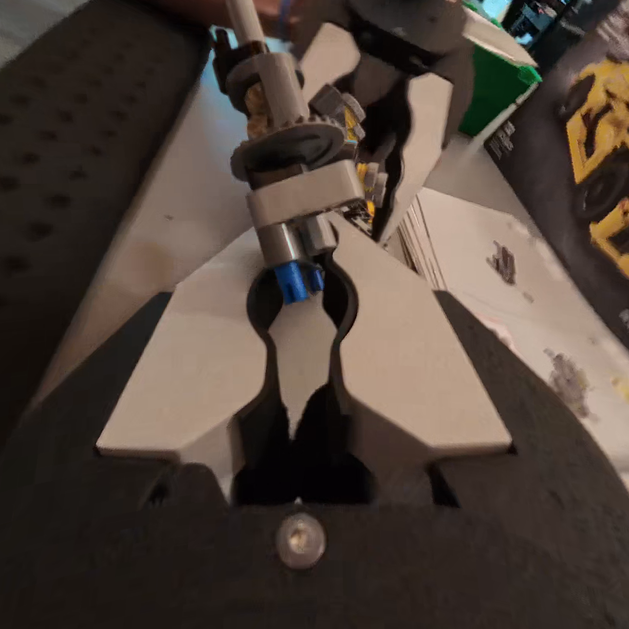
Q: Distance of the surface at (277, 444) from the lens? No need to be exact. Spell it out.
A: twenty-one centimetres
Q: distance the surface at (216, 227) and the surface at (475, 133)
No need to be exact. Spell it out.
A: forty-five centimetres
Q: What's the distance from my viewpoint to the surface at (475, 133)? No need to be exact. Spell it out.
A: fifty-five centimetres
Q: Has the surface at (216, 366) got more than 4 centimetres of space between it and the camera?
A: yes
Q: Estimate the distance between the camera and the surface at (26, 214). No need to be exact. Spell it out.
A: nineteen centimetres
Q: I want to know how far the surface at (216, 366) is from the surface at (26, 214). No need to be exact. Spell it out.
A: seventeen centimetres
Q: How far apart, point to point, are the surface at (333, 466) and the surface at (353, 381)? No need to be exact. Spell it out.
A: fifteen centimetres
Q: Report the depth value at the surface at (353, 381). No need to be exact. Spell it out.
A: eight centimetres
